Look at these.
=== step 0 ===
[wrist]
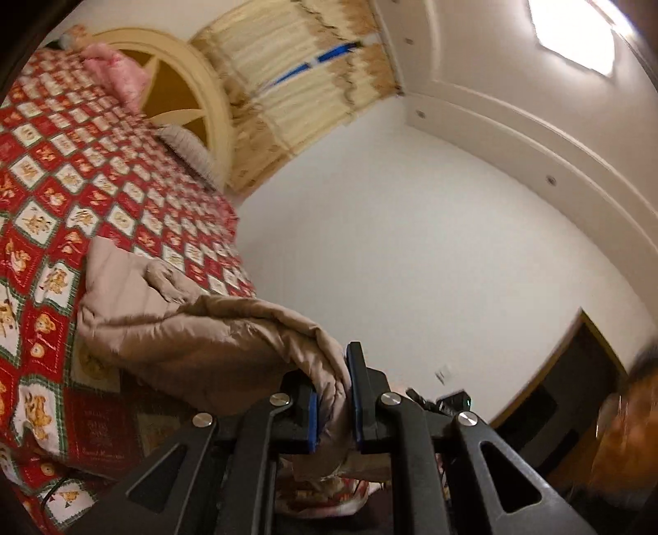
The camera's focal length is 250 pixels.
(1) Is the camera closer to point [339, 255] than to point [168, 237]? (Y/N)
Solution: N.
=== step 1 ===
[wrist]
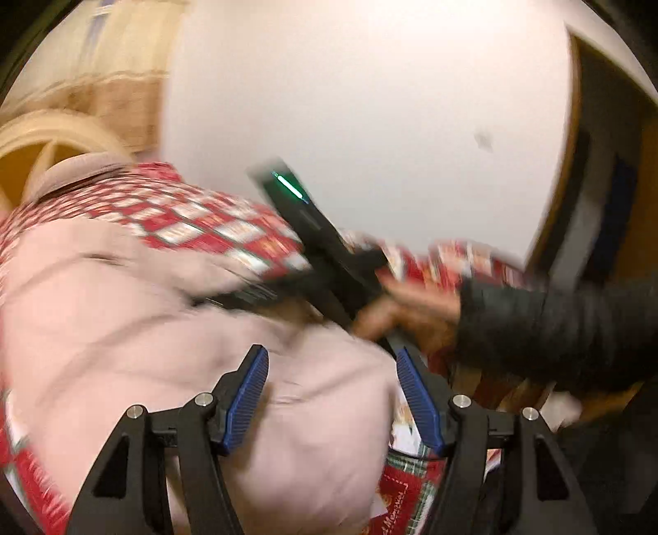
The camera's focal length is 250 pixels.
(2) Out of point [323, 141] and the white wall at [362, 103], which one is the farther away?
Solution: point [323, 141]
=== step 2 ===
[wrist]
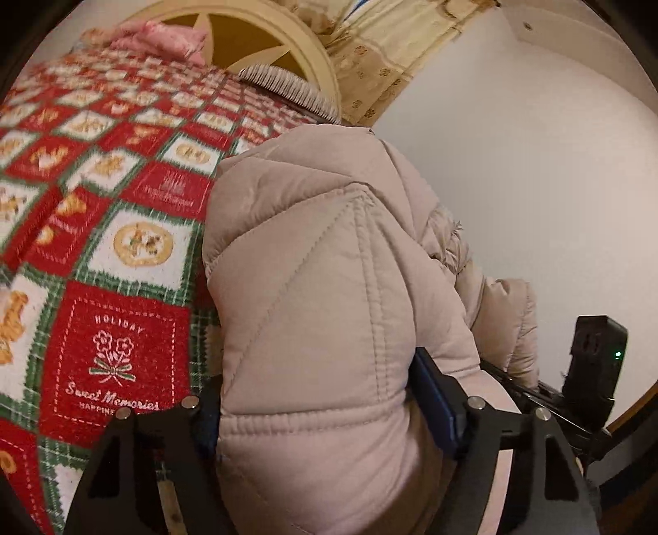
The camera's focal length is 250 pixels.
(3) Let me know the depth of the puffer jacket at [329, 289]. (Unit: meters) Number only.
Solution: 0.09
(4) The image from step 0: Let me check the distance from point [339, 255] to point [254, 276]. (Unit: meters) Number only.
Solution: 0.78
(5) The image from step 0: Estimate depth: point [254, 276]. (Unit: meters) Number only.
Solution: 2.12
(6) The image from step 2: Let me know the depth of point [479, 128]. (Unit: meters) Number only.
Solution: 1.30
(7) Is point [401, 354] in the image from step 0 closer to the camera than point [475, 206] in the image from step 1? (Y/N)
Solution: N.
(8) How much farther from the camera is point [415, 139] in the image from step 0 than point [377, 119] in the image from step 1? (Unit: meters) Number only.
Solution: 1.11
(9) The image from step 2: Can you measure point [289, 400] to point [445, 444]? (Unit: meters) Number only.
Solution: 0.05
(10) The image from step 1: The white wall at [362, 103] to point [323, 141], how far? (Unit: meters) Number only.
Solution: 0.31
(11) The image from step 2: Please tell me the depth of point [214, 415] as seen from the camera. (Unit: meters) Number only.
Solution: 0.07
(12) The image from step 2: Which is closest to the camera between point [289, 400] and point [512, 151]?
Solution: point [289, 400]
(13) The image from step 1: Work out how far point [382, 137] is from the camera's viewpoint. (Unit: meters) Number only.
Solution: 1.10
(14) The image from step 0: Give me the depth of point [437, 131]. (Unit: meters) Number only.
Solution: 2.00
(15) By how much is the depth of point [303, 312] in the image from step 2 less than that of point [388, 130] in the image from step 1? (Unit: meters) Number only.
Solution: 0.98
